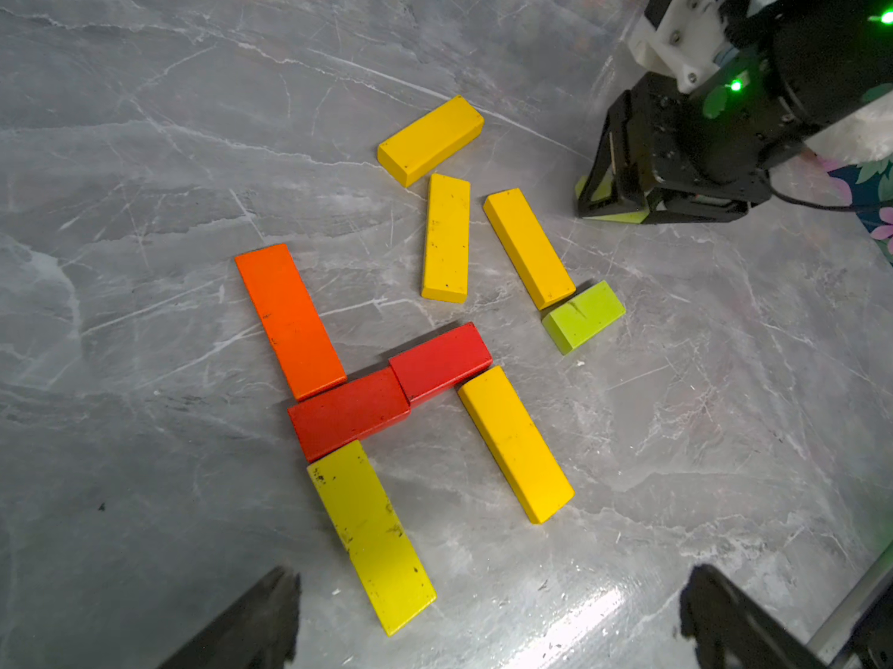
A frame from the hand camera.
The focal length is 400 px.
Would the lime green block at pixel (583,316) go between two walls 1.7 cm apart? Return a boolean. False
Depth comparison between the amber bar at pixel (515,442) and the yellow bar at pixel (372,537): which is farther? The amber bar.
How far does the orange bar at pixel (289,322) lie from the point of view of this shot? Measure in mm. 229 mm.
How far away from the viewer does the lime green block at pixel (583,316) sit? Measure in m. 0.294 m.
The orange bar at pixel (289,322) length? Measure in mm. 90 mm.
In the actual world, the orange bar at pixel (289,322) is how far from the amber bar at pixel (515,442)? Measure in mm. 148 mm.
